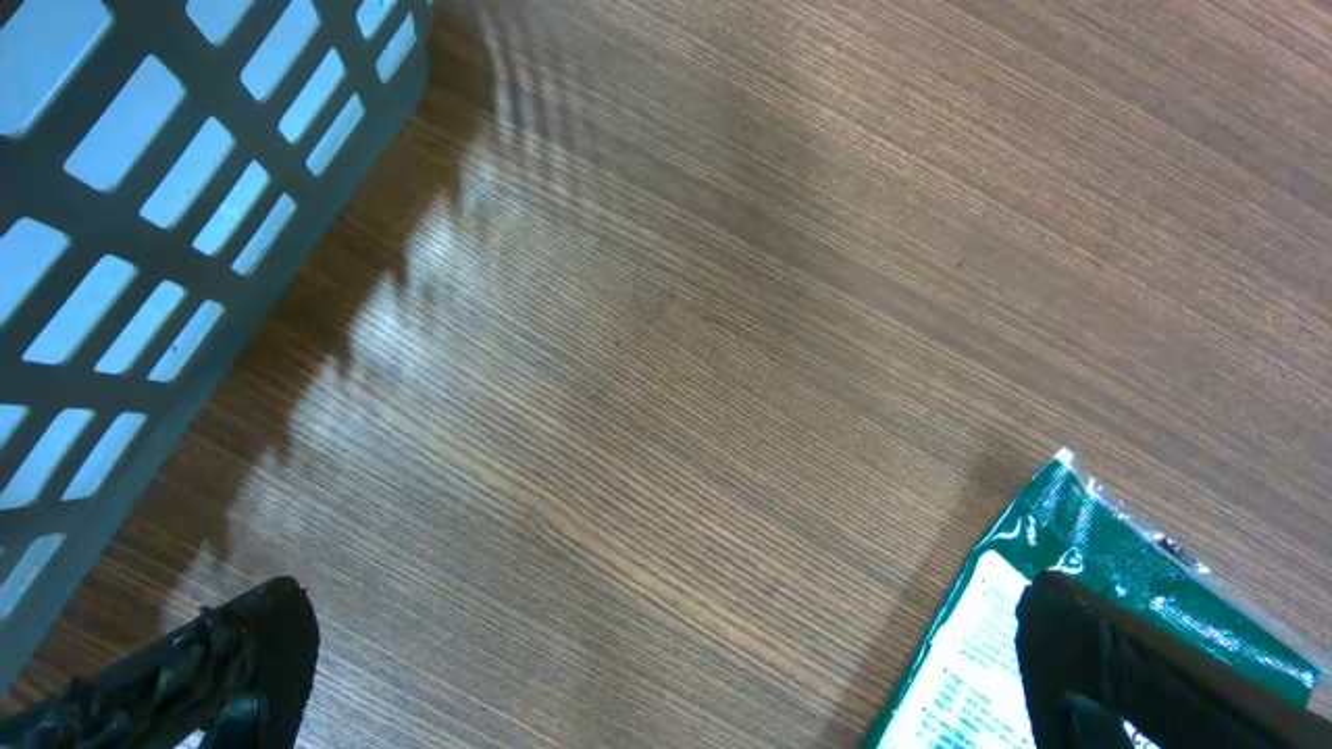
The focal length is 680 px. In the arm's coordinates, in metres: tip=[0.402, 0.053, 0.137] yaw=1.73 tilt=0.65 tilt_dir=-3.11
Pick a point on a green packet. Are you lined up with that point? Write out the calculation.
Green packet: pixel (1066, 529)
Going straight down, the gripper lands at: (623, 547)
Offset right in the image ≈ 0.164 m
Offset up in the image ≈ 0.007 m
Image right, in the arm's axes = (cos(yaw), sin(yaw)) = (cos(1.73), sin(1.73)) = (-0.159, 0.987)
Image up, in the arm's axes = (-sin(yaw), cos(yaw)) = (-0.987, -0.159)
Move = offset right × image right + offset up × image up = 0.164 × (-0.159, 0.987) + 0.007 × (-0.987, -0.159) = (-0.033, 0.161) m
Goal = tip + move = (0.402, 0.053) + (-0.033, 0.161) = (0.369, 0.214) m
Distance to move = √((-0.033)² + 0.161²) = 0.164 m
Lined up (within 0.02 m)? 0.164 ≥ 0.02, so no
